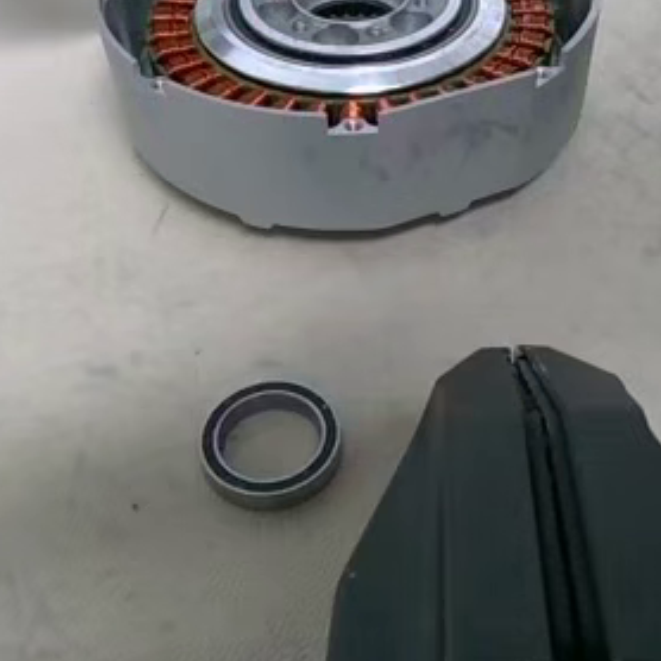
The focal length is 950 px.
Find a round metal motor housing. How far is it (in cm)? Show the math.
Pixel: (452, 150)
Opposite edges: (108, 51), (590, 51)
Size in pixels = 590 - 108 = 482 px
Actual size ≈ 8.4 cm
Distance = focal length * actual size / size in pixels = 950 * 8.4 / 482 = 16.6 cm
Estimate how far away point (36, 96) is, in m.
0.20
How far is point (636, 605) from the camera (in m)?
0.06
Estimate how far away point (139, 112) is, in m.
0.17
